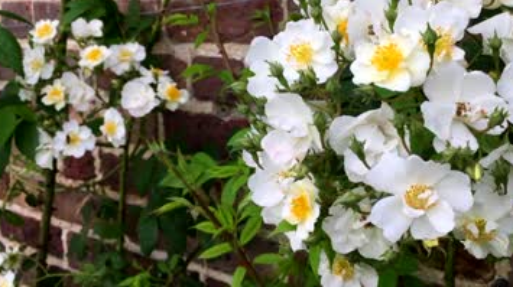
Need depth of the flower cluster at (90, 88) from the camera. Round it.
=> 1.7 m or so.
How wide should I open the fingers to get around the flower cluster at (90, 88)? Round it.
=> Around 0.2 m, I'd say.
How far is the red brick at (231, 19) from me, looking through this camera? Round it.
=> It's roughly 1.6 m from the lens.
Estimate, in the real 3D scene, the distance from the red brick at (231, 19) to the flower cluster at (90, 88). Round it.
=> Somewhere around 0.2 m.
